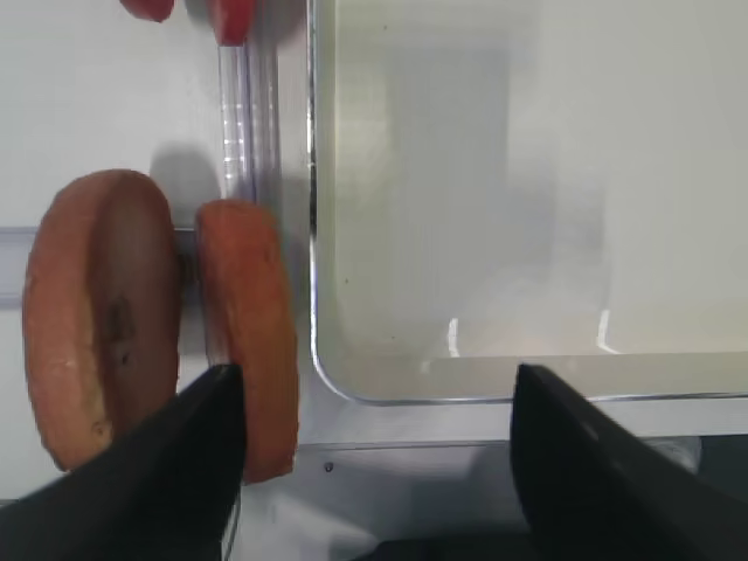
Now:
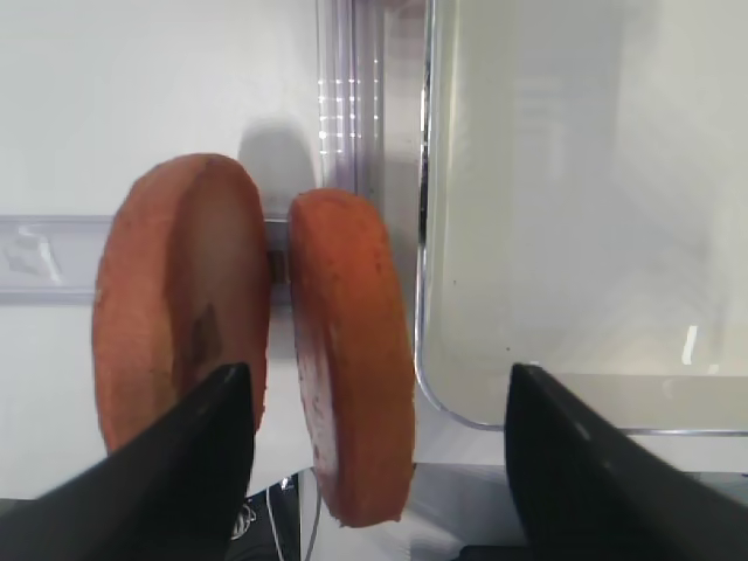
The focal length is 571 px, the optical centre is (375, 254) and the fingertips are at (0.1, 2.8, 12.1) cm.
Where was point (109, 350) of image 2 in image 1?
[38, 326]
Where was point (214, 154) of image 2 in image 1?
[128, 170]
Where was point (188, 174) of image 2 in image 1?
[105, 185]
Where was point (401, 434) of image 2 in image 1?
[287, 388]
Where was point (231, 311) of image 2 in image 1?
[144, 301]
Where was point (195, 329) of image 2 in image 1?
[113, 313]
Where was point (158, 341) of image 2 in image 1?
[81, 319]
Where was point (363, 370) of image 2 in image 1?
[257, 337]
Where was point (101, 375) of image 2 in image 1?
[31, 349]
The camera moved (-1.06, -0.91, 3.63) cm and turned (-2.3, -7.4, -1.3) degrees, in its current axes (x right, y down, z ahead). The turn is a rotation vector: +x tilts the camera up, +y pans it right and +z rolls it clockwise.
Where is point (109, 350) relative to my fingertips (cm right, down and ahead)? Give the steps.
Match in image 1: (38, 326)
Lens distortion: small
With the camera's turn undone = (38, 326) rotated by (2.3, 7.4, 1.3) degrees = (131, 293)
Disparity in y = 293 − 350 = -57 px
Pixels from centre = 293 − 254 = 39 px
Depth = (focal length × move down − pixels from centre × move ahead) ÷ disparity = (571 × (-0.91) − 39 × 3.63) ÷ (-57) = (-519.61 − 141.57) ÷ (-57) = -661.18 ÷ (-57) = 11.6 cm
Right of the camera = (x − centre x) × depth ÷ focal length = (109 − 375) × 11.6 ÷ 571 = -5.4 cm
Down from the camera = (y − centre y) × depth ÷ focal length = (350 − 254) × 11.6 ÷ 571 = 2.0 cm
From the fingertips = (right, down, depth) − fingertips = (-5.4, 2.0, 11.6) − (0.1, 2.8, 12.1) = (-5.5, -0.8, -0.5) cm
If I closed now, would that point be between the fingertips? no
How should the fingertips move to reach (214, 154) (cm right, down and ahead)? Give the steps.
Match in image 1: (128, 170)
Lens distortion: small
With the camera's turn undone = (128, 170) rotated by (2.3, 7.4, 1.3) degrees = (212, 146)
Disparity in y = 146 − 154 = -8 px, too small to triangulate
Estimated depth ≈ 15.3 cm
Right of the camera = (x − centre x) × depth ÷ focal length = (214 − 375) × 15.3 ÷ 571 = -4.3 cm
Down from the camera = (y − centre y) × depth ÷ focal length = (154 − 254) × 15.3 ÷ 571 = -2.7 cm
From the fingertips = (right, down, depth) − fingertips = (-4.3, -2.7, 15.3) − (0.1, 2.8, 12.1) = (-4.4, -5.5, 3.2) cm
If I closed now, would that point be between the fingertips? no
